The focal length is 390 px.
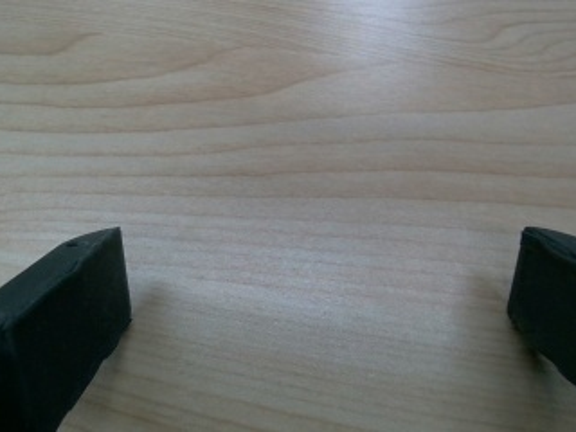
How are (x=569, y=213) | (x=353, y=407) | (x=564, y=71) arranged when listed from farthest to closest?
(x=564, y=71) → (x=569, y=213) → (x=353, y=407)

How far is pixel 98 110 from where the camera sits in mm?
127

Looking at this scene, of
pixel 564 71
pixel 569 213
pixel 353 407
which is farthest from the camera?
pixel 564 71

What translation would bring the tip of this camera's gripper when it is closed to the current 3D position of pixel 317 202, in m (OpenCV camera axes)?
(0.000, -0.010, -0.002)

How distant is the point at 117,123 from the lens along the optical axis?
12.5 cm

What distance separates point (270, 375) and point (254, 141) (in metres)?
0.07

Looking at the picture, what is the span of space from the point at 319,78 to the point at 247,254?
67 mm

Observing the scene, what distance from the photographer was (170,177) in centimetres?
11.5

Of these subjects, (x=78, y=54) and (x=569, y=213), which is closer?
(x=569, y=213)

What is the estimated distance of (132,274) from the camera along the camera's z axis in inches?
4.02

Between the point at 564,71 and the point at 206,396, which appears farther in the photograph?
the point at 564,71

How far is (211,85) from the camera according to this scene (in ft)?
0.43

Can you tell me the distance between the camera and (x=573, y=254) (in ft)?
0.23

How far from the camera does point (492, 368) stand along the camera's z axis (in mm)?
90

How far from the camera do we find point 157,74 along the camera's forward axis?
0.13 m

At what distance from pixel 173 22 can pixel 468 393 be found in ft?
0.50

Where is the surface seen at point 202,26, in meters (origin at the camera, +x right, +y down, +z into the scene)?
(-0.032, -0.071, 0.145)

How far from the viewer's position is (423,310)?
9.7cm

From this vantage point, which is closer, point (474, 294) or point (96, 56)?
point (474, 294)

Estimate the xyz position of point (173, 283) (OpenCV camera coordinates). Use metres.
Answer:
(-0.029, 0.017, 0.101)

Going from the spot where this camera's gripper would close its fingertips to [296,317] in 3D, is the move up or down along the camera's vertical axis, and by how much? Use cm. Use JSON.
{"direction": "down", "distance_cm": 1.9}

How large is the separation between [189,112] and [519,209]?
10.3cm

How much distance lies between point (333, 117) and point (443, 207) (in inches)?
1.72

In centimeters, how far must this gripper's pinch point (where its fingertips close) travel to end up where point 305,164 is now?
2.2

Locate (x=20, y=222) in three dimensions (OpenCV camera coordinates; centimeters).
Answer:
(-7.5, 0.2, 10.9)

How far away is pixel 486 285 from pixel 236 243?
6.5 centimetres

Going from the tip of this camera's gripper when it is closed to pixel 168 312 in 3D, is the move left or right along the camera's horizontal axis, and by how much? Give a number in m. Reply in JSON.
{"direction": "left", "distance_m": 0.038}
